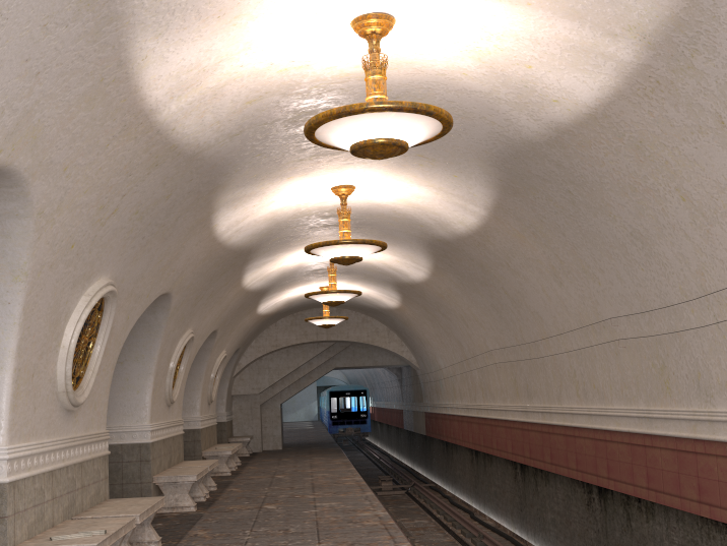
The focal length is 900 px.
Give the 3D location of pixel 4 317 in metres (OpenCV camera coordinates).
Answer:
(-2.54, 0.31, 6.28)

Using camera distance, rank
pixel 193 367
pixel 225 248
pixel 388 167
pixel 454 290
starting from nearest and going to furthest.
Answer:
pixel 388 167 → pixel 225 248 → pixel 454 290 → pixel 193 367

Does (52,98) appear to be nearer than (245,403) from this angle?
Yes

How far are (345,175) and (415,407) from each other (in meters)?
18.3

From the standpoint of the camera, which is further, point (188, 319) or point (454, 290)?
point (454, 290)

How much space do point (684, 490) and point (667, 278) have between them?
6.58 ft

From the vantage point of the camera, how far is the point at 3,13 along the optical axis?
159 inches

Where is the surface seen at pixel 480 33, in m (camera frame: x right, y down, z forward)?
(0.81, -1.65, 6.33)

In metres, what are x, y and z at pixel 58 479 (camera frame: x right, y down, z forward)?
(-2.62, 1.77, 7.59)

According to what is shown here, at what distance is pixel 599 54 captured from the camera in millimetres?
6052

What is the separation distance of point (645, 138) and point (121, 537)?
5103 mm

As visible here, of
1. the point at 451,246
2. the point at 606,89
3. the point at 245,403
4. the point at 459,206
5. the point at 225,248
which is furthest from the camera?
the point at 245,403

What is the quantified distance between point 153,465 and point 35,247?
22.8 ft

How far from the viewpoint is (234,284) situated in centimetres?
1480

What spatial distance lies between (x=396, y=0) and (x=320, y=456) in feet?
60.4

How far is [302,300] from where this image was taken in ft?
74.0

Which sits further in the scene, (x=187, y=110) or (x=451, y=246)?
(x=451, y=246)

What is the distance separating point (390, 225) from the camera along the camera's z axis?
13101mm

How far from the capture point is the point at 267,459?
22802 millimetres

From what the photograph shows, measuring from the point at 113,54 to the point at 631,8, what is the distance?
3.02 m

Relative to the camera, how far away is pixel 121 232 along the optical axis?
25.5ft

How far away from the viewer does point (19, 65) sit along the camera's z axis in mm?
4478

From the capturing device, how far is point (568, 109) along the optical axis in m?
7.04
